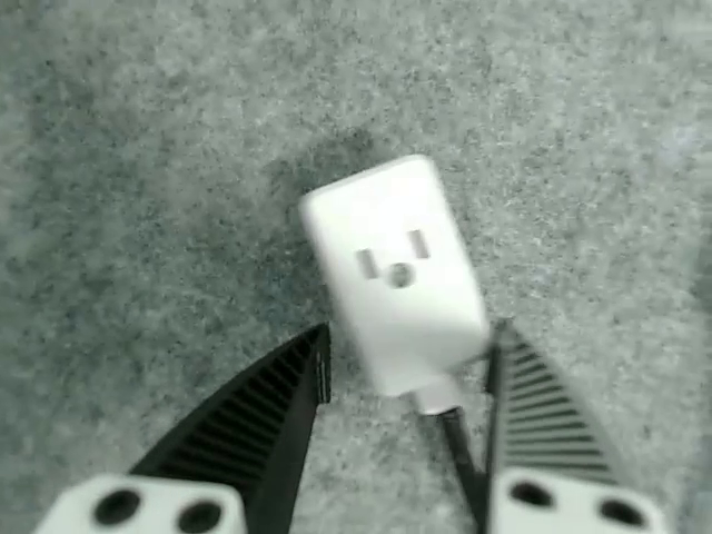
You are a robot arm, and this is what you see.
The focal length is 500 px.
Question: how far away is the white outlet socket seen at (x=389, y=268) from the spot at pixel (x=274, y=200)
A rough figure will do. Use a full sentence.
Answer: distance from the spot at pixel (x=274, y=200) to the white outlet socket seen at (x=389, y=268) is roughly 39 mm

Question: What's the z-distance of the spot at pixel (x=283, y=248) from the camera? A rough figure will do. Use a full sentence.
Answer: From the lens, the spot at pixel (x=283, y=248) is about 127 mm away.

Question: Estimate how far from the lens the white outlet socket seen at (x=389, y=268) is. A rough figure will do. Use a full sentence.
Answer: From where the picture was taken, the white outlet socket seen at (x=389, y=268) is about 108 mm away.

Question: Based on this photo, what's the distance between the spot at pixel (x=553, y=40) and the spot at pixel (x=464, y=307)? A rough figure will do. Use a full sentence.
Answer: Going straight from the spot at pixel (x=553, y=40) to the spot at pixel (x=464, y=307) covers 80 mm.

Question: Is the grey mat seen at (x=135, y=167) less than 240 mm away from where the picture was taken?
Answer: Yes

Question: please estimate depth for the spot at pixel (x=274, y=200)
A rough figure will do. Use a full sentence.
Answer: The depth at the spot at pixel (x=274, y=200) is 128 mm.

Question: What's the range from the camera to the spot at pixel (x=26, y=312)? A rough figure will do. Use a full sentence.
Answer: The distance from the camera to the spot at pixel (x=26, y=312) is 123 mm.

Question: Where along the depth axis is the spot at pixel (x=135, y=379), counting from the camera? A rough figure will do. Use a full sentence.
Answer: The spot at pixel (x=135, y=379) lies at roughly 123 mm from the camera.

